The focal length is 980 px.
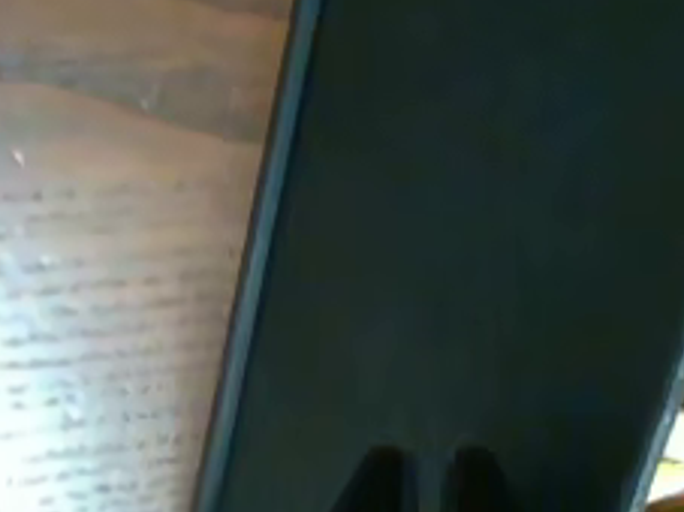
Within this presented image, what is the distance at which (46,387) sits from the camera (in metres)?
0.149

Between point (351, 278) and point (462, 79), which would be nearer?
point (462, 79)

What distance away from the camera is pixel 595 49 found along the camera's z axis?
81mm

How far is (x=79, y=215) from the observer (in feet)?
0.456

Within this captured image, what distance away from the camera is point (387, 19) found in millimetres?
110

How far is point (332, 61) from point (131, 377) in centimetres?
6.1

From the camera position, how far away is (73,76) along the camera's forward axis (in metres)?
0.129

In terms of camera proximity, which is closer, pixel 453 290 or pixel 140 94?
pixel 453 290

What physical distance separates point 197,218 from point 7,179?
0.027m

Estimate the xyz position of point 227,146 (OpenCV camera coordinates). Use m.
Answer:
(-0.016, -0.016, 0.143)

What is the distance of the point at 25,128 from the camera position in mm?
130

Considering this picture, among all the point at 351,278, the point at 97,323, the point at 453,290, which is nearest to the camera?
the point at 453,290

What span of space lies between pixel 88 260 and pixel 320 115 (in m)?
0.041

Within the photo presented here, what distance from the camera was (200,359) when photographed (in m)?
0.158

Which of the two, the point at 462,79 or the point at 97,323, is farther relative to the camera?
the point at 97,323

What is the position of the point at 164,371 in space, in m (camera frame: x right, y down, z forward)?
(-0.027, 0.017, 0.156)

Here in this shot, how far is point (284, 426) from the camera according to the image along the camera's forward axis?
0.467 feet

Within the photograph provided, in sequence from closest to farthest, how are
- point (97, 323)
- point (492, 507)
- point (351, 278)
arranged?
1. point (492, 507)
2. point (351, 278)
3. point (97, 323)

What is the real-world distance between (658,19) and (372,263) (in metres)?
0.051

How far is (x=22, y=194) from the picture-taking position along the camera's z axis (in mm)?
134

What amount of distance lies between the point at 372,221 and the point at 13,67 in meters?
0.050

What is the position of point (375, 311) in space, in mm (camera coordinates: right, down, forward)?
(4, 6, 118)

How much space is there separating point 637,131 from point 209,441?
0.104 m
